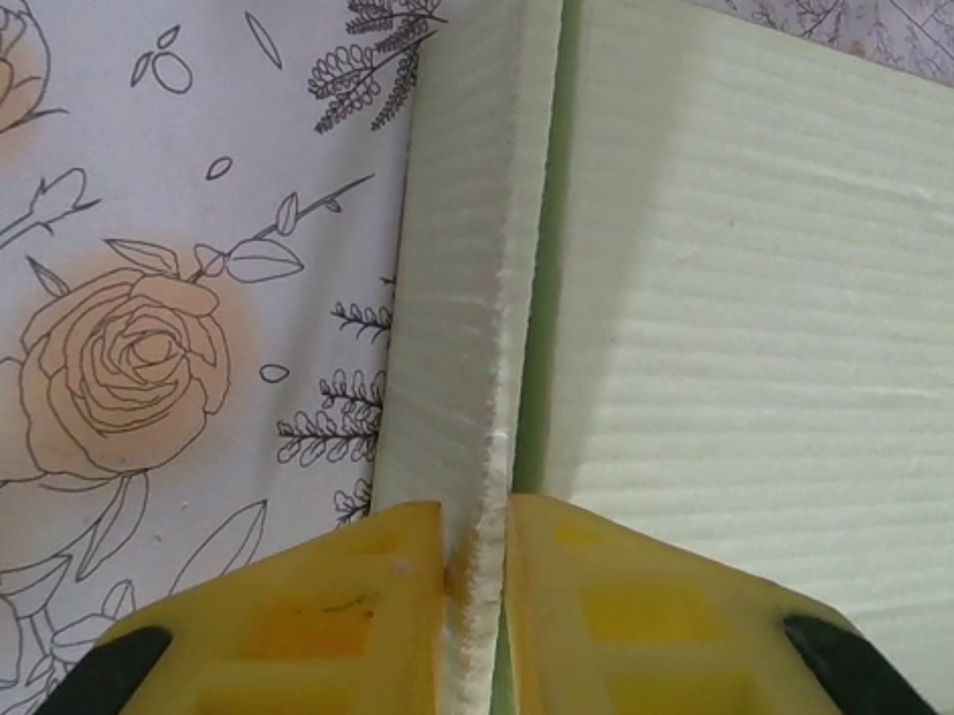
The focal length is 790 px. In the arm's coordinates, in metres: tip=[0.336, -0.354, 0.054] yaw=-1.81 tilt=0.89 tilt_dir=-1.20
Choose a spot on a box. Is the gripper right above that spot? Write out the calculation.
Box: at (780, 270)
Where the gripper would land: (475, 538)
Gap right in the picture ≈ 0.049 m
Gap up in the picture ≈ 0.031 m
Picture right, in the arm's axes = (cos(yaw), sin(yaw)) = (cos(-1.81), sin(-1.81)) = (-0.237, -0.972)
Picture up, in the arm's axes = (-sin(yaw), cos(yaw)) = (0.972, -0.237)
Move = gap right * picture right + gap up * picture up = 0.049 * (-0.237, -0.972) + 0.031 * (0.972, -0.237) = (0.019, -0.055) m
Target = tip + move = (0.336, -0.354) + (0.019, -0.055) = (0.355, -0.409) m
Length of the move = sqrt(0.019^2 + (-0.055)^2) = 0.058 m
Lined up (within 0.02 m)? 0.058 >= 0.02, so no
